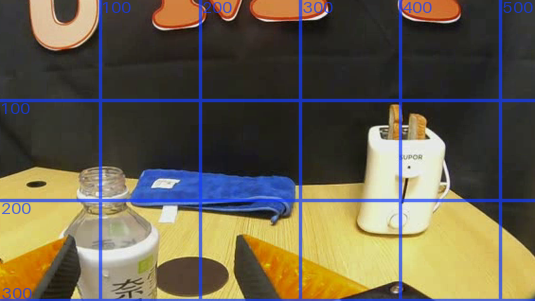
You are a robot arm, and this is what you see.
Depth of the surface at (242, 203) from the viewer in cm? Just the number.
49.8
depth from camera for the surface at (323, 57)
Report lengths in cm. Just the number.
50.8
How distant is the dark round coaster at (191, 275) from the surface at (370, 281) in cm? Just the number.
21.9
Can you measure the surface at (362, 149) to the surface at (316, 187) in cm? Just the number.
12.7
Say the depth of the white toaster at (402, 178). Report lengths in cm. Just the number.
37.9
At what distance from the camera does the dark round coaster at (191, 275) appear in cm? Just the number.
33.1
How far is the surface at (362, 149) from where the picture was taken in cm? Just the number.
56.7
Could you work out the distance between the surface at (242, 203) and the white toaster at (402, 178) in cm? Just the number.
26.0
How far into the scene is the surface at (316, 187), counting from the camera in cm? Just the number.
61.3
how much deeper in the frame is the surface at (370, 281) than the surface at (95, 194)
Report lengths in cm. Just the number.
18.5
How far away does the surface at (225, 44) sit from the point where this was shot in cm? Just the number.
51.7
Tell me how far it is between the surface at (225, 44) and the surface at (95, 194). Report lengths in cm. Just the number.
45.1
